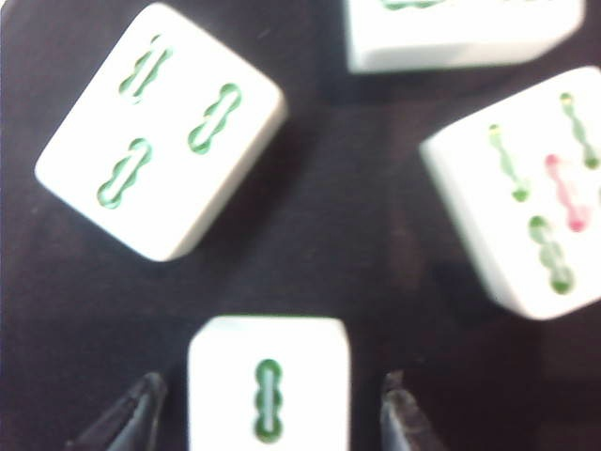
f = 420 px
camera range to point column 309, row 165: 11cm
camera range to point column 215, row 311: 11cm
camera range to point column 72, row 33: 11cm
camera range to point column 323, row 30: 11cm
